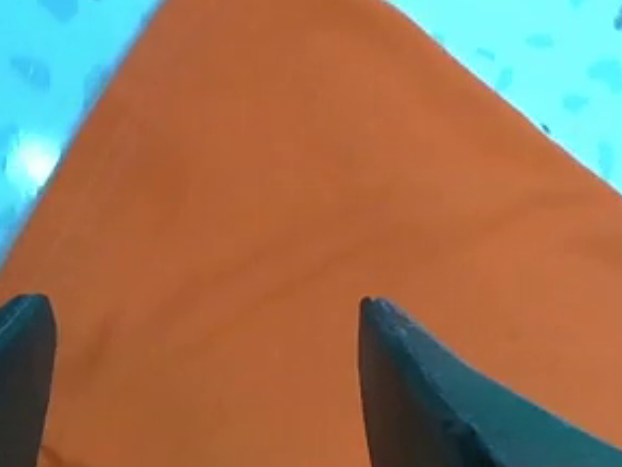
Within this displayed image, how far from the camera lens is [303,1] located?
287 mm

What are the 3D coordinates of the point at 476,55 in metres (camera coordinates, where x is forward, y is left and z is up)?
(0.326, -0.063, 0.069)

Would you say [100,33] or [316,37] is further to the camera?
[316,37]

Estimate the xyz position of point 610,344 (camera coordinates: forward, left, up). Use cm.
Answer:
(36.7, -12.5, -4.6)

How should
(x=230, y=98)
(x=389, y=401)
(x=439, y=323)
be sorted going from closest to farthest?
(x=389, y=401)
(x=230, y=98)
(x=439, y=323)

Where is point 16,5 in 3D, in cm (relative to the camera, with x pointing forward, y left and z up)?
(24.6, 9.0, 6.9)

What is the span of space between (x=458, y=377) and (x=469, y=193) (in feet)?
0.741

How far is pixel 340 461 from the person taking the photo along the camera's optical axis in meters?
0.310

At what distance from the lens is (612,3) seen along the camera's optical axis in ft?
1.167

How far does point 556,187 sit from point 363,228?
0.300ft

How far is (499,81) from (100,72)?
0.158 metres

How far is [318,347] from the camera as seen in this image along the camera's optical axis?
0.988 ft

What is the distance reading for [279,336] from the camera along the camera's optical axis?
293 mm

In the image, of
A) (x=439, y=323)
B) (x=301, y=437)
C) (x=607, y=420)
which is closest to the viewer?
(x=301, y=437)

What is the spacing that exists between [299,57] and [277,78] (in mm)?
11

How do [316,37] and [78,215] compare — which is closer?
[78,215]

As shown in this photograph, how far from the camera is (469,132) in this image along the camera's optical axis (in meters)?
0.325

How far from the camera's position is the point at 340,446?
309 mm

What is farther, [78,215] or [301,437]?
[301,437]

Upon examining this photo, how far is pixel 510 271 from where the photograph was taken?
0.338 metres

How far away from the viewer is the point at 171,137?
10.59 inches

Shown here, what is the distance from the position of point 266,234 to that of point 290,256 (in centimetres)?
1.2
